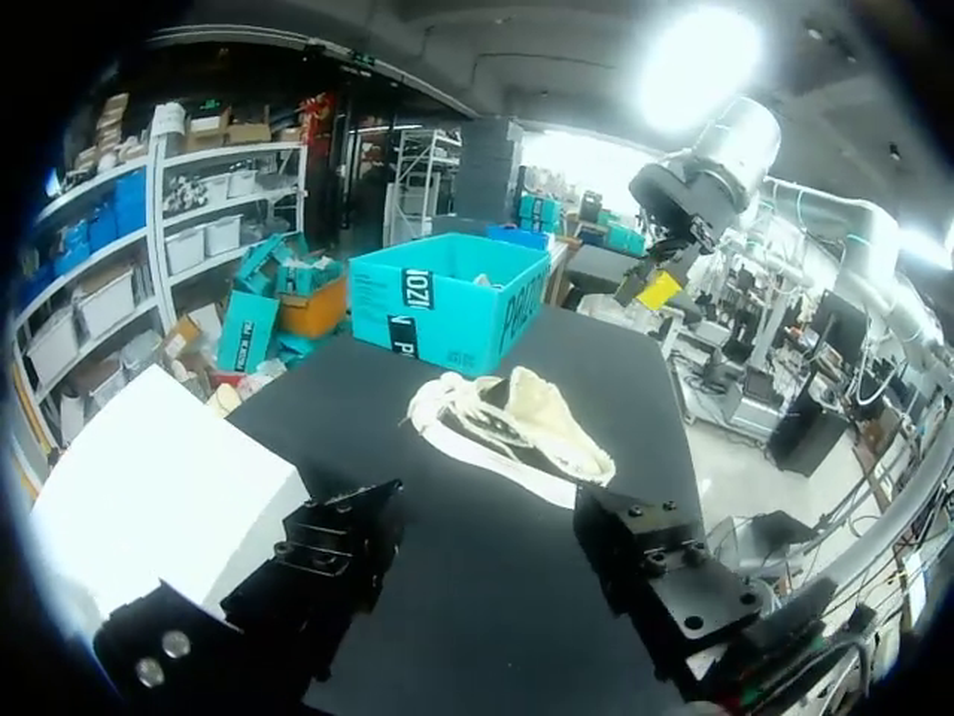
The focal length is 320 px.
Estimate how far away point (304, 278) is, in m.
1.300
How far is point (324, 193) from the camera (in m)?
1.924
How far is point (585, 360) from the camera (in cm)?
63.1
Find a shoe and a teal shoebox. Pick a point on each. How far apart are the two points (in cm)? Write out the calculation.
Shoe: pixel (512, 425), depth ≈ 29.8 cm
Teal shoebox: pixel (419, 305), depth ≈ 49.0 cm
Offset across the image ≈ 20.5 cm
Depth offset = 49.0 − 29.8 = 19.2 cm
Straight-line distance = √(offset across the image² + depth offset²) = √(20.5² + 19.2²) = 28.1 cm
